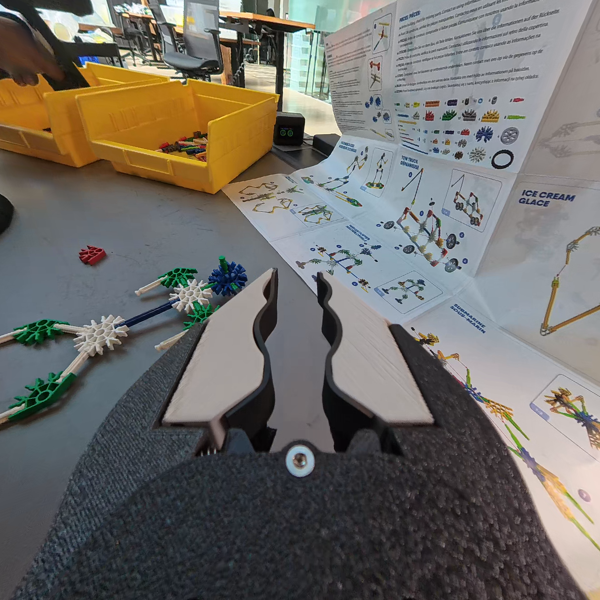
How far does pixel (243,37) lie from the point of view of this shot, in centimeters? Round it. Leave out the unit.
318
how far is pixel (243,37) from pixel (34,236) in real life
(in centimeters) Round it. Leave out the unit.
436
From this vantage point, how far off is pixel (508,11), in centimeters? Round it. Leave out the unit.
20
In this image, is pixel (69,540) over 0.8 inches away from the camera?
Yes.
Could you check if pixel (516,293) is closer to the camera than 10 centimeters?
No.
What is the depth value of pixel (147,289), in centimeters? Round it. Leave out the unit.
25
